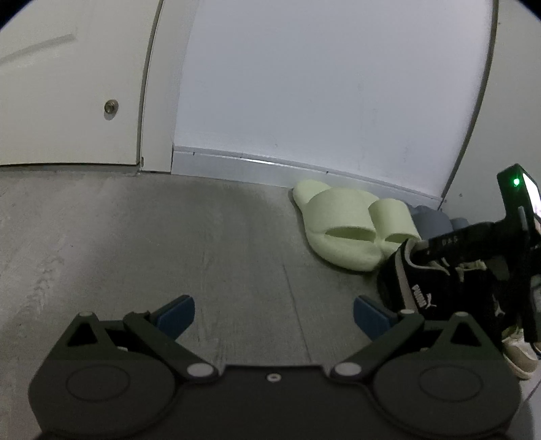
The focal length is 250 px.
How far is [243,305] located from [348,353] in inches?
4.96

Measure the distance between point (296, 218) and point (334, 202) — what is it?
78 mm

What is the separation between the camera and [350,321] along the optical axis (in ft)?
0.912

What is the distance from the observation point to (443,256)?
9.62 inches

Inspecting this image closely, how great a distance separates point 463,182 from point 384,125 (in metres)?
0.309

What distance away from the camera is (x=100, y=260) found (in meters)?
0.252

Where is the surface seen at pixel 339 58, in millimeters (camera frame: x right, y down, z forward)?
(127, -341, 393)

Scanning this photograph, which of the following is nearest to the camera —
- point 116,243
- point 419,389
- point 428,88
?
point 419,389

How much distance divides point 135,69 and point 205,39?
0.455 feet

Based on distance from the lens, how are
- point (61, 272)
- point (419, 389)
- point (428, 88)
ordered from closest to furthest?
1. point (419, 389)
2. point (61, 272)
3. point (428, 88)

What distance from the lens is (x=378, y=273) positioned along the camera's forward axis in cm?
33.2

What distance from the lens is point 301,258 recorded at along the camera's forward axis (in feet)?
1.163

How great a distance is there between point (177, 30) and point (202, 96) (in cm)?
14.5

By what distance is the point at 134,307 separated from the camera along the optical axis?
22.0 cm

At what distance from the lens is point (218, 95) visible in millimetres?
408

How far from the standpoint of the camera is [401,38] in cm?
36.4

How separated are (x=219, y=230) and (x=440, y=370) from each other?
1.116 feet

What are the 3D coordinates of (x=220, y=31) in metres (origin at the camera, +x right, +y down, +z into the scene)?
(-0.097, -0.360, 0.335)

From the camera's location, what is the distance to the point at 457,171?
0.570 m

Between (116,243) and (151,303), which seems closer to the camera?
(151,303)

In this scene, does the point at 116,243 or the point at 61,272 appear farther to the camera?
the point at 116,243

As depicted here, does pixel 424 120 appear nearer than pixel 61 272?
No

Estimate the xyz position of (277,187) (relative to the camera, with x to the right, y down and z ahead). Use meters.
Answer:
(0.004, -0.097, 0.526)
